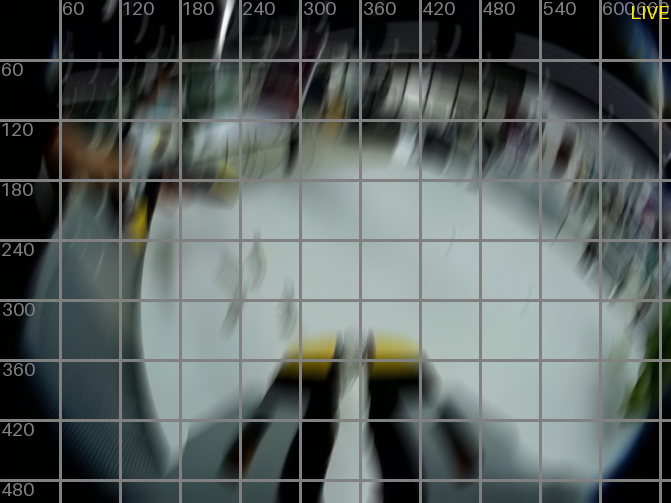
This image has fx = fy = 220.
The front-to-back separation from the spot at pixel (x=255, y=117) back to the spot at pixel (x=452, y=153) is 186.8 cm.
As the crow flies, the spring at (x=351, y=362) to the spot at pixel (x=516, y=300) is 39.3 cm.
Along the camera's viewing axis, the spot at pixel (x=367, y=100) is 458.4 cm out.
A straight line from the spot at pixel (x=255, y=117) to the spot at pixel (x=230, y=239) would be 41.4 cm long.
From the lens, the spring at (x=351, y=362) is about 11.0 cm away.
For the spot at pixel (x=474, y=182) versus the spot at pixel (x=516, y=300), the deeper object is the spot at pixel (x=474, y=182).
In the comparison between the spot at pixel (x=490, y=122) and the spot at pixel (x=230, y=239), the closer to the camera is the spot at pixel (x=230, y=239).
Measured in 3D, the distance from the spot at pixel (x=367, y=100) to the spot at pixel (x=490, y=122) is 317.8 cm.
